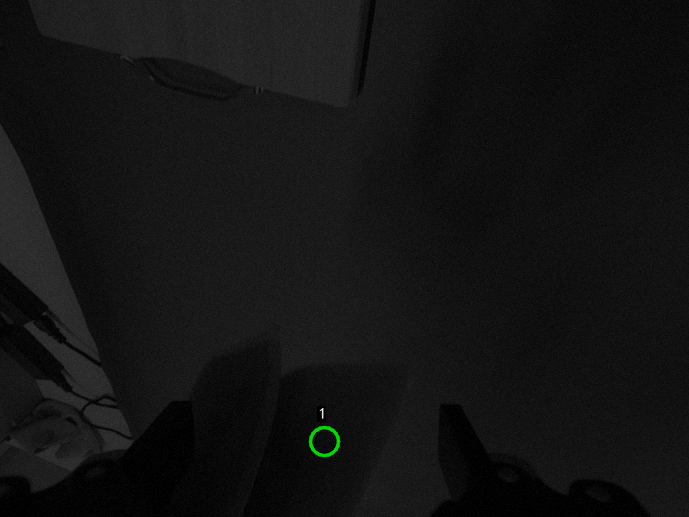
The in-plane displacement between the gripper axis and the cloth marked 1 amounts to 0.1 cm to the right and 1.7 cm down.
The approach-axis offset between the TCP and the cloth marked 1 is 0.7 cm.
